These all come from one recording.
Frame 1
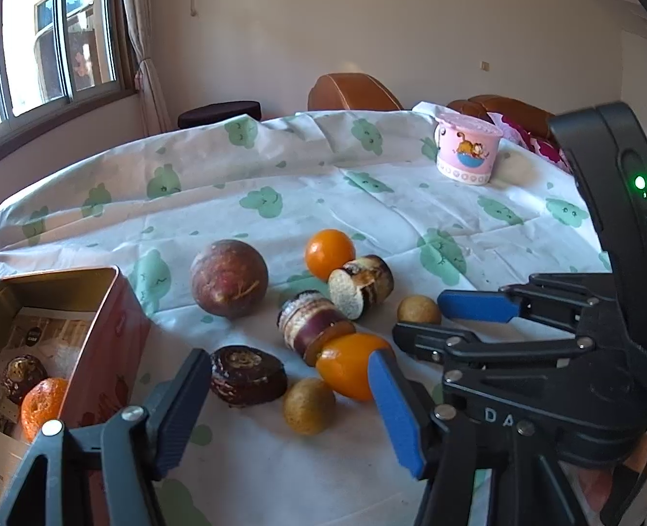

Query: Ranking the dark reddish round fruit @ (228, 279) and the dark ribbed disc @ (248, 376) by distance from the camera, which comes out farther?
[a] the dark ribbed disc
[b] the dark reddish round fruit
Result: [b] the dark reddish round fruit
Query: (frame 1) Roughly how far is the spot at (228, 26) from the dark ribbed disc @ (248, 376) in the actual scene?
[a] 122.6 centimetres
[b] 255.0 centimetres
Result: [b] 255.0 centimetres
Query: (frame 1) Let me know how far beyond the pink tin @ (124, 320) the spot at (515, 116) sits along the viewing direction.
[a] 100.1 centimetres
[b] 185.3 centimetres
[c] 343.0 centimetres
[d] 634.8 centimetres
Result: [b] 185.3 centimetres
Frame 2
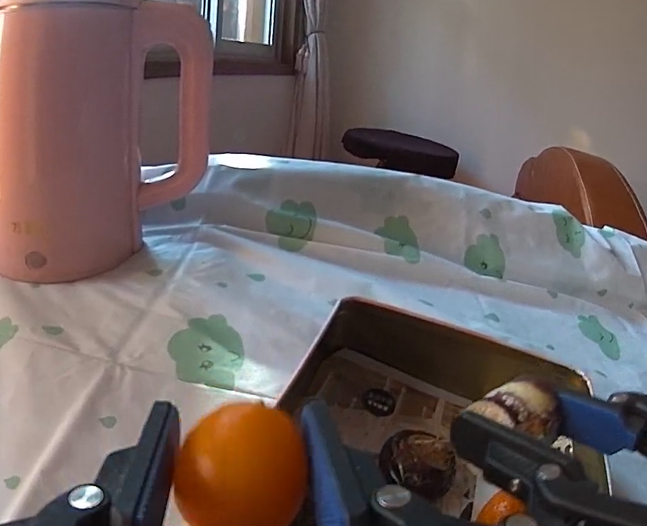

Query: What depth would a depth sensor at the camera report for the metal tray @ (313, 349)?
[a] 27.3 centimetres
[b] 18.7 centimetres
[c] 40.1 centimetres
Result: [b] 18.7 centimetres
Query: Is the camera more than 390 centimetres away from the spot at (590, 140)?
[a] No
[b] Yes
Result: [a] No
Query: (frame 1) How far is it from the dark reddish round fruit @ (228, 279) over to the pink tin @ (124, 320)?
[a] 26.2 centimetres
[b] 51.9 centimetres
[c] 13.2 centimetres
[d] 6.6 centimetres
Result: [d] 6.6 centimetres
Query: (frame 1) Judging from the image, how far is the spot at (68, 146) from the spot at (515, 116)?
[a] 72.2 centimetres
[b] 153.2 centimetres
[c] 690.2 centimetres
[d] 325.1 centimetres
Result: [d] 325.1 centimetres
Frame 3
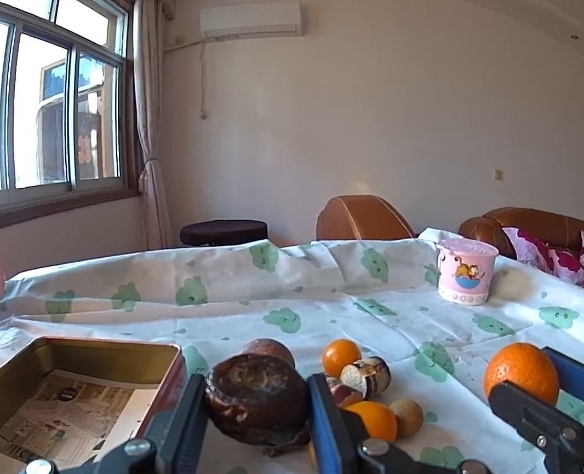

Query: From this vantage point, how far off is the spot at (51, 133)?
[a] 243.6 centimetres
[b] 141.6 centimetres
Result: [b] 141.6 centimetres
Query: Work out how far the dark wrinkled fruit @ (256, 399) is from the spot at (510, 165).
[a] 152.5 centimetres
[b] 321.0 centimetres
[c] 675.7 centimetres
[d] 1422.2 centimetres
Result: [b] 321.0 centimetres
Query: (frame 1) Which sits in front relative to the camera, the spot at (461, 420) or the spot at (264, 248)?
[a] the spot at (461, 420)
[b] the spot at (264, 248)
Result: [a] the spot at (461, 420)
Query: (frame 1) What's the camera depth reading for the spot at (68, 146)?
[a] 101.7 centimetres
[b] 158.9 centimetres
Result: [a] 101.7 centimetres
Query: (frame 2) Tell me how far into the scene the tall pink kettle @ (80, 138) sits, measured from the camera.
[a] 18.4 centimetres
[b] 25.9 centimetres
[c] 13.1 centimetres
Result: [b] 25.9 centimetres
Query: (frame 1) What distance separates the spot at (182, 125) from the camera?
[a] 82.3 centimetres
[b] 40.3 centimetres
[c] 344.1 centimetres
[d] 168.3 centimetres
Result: [d] 168.3 centimetres
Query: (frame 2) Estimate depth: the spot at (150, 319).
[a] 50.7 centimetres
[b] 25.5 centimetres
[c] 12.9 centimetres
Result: [b] 25.5 centimetres
